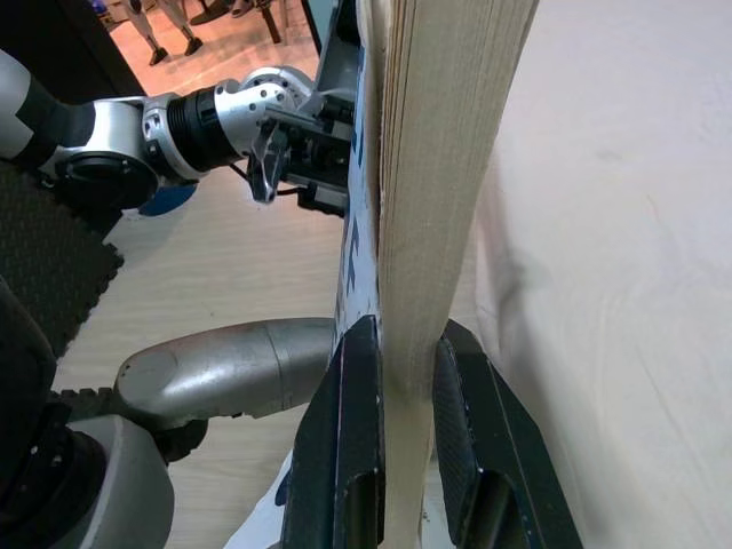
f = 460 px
* **camera range to the page block near (440, 172):** 7.6 centimetres.
* **closest to lens, the point at (634, 221) or the point at (573, 329):** The point at (573, 329).
* **the point at (450, 129) observed depth:** 7.3 centimetres.
* **the point at (653, 360) z-depth:** 33.3 centimetres.
